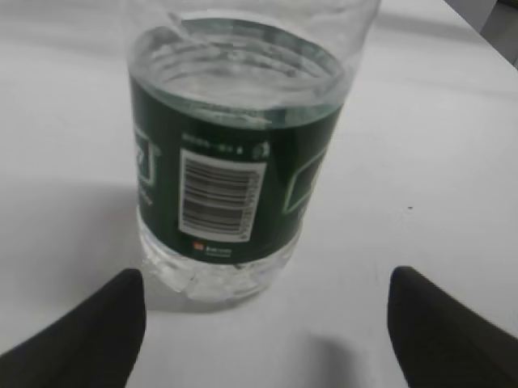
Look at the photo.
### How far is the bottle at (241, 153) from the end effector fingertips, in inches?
~1.9 in

